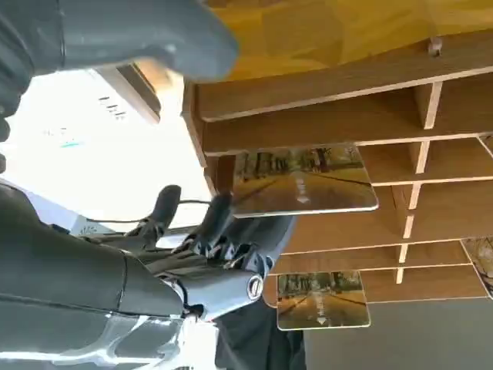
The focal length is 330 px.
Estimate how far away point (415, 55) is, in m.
0.125
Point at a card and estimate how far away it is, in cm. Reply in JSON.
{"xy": [322, 298], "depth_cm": 20.9}
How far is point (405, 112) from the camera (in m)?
0.148
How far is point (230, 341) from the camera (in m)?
0.609
